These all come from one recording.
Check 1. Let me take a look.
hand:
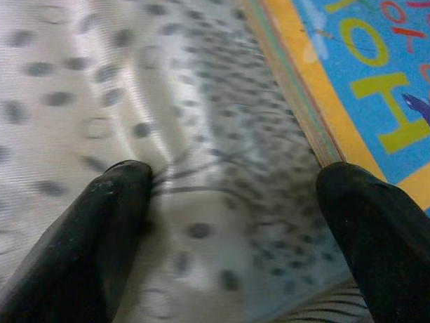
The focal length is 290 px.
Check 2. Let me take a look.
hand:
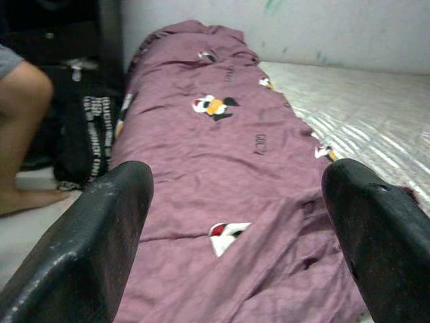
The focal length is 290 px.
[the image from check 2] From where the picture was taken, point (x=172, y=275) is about 31.9 cm away.
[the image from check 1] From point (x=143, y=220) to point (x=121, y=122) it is 3.4 cm.
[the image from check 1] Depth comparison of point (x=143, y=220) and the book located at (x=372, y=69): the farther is the book located at (x=372, y=69).
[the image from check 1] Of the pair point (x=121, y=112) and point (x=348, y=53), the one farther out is point (x=348, y=53).
